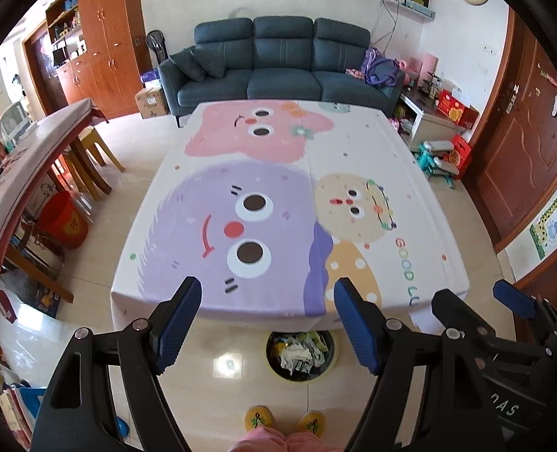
Measured from the camera, the spot at pixel (170,175) is 46.1 centimetres away.
The spot at pixel (145,77) is at a depth of 167.6 centimetres.
Of the spot at pixel (135,170) and the spot at pixel (132,212), the camera is closer to the spot at pixel (132,212).
From the viewpoint of this photo, the spot at pixel (394,167) is 50.7 centimetres away.
The camera is separated from the spot at pixel (233,346) by 84.3 centimetres.
Going straight from the spot at pixel (394,167) to the spot at pixel (132,212) covers 142.0 centimetres.
The depth of the spot at pixel (437,231) is 39.8 centimetres.
